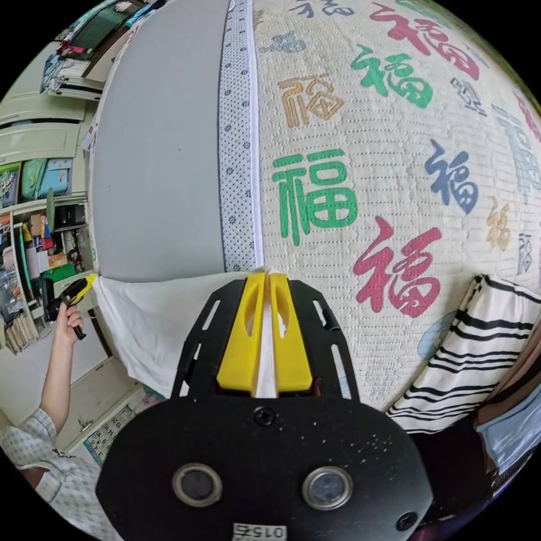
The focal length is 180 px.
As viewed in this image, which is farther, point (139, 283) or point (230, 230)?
point (139, 283)

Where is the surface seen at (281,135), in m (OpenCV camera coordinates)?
(0.013, -0.165, 0.188)

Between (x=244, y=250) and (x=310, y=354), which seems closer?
(x=310, y=354)

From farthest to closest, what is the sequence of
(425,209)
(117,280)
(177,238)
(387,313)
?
(117,280) > (177,238) > (387,313) > (425,209)

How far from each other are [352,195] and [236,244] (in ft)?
0.51

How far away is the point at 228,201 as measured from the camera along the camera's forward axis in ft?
0.74

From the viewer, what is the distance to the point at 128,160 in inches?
10.41

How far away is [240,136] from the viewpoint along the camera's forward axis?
0.20 metres

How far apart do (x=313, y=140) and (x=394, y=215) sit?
4.91 inches

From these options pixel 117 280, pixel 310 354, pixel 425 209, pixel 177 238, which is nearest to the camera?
pixel 310 354

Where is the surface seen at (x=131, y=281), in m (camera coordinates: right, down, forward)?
(-0.321, 0.022, 0.345)

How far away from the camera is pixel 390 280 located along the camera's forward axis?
190mm

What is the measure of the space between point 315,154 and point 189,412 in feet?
0.78

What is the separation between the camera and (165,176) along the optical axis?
245mm

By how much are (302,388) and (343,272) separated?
0.17 meters

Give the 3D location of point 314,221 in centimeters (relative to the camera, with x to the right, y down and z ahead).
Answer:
(5.1, -5.7, 20.5)

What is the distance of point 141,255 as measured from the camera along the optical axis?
1.005 feet

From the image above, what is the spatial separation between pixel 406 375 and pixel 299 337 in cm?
28.6

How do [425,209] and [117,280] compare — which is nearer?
[425,209]

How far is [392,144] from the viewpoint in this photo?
146 millimetres

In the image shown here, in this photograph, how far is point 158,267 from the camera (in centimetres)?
29.7

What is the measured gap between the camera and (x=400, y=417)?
233 mm
